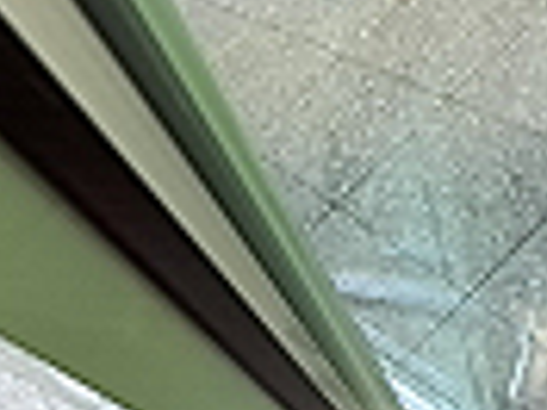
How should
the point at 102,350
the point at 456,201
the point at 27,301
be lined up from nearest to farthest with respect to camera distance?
1. the point at 27,301
2. the point at 102,350
3. the point at 456,201

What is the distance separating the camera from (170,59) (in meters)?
0.19

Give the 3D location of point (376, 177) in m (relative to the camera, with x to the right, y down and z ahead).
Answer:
(0.200, -0.054, 1.078)

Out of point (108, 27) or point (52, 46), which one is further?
point (108, 27)

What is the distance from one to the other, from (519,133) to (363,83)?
0.37 m

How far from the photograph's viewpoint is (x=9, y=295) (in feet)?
0.54

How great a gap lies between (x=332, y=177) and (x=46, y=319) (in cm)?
98.4

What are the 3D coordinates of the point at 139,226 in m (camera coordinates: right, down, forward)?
(-0.041, 0.007, 0.179)

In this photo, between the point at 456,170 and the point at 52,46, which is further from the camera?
the point at 456,170

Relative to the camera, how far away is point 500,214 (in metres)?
1.08

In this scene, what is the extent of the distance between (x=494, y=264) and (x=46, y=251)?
97.8cm

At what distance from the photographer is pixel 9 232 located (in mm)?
159

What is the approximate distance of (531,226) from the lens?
1050 millimetres

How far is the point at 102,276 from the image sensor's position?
0.18m

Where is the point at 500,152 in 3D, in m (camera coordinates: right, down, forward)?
(0.477, -0.111, 1.150)

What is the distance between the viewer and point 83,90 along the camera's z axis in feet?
0.50

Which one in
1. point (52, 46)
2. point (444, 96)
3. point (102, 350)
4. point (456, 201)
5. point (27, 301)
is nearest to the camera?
point (52, 46)

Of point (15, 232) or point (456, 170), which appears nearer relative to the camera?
point (15, 232)

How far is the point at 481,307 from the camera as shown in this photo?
0.94 metres

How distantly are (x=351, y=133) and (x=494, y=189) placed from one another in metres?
0.32

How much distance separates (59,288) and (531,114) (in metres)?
1.41

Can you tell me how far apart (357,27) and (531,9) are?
22.24 inches

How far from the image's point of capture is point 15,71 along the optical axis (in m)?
0.14
